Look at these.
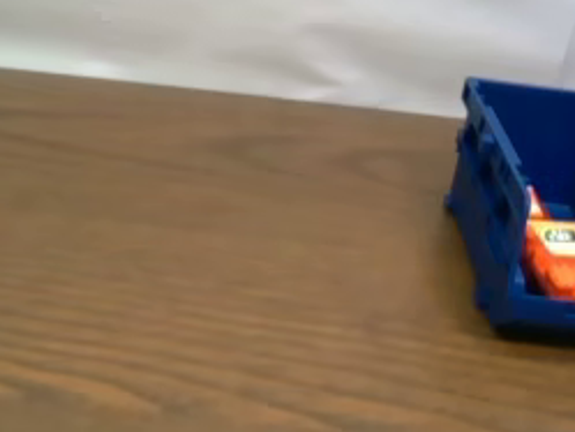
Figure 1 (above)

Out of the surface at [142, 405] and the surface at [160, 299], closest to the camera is the surface at [142, 405].
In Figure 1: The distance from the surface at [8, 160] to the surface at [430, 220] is 27.7 cm.
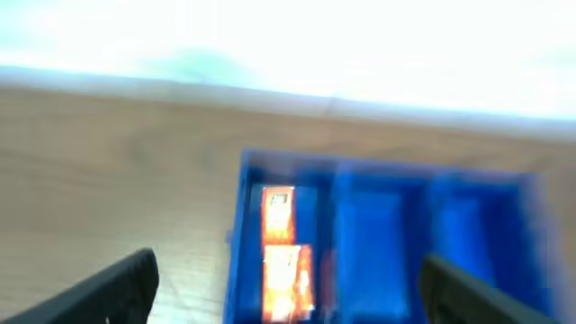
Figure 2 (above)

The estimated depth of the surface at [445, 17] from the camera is 25.5 cm.
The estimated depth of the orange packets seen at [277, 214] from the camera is 32.3 cm.
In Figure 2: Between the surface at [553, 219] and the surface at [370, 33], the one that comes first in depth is the surface at [370, 33].
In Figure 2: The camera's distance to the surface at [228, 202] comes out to 34.5 cm.
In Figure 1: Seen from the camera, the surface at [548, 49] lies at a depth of 58.1 cm.
